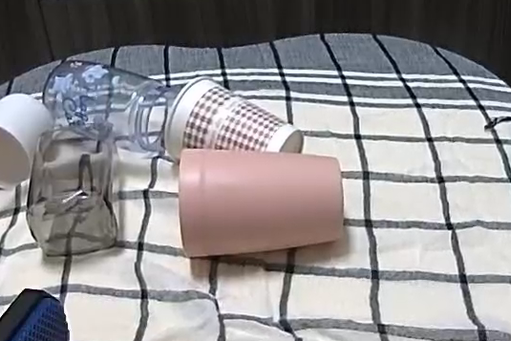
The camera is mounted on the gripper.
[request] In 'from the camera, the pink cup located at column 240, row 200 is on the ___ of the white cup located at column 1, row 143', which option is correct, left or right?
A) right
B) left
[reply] A
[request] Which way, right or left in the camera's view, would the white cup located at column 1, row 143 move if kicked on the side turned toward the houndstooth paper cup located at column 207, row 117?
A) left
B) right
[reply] A
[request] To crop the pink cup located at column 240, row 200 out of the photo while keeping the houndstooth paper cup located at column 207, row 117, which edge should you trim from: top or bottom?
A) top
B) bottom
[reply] B
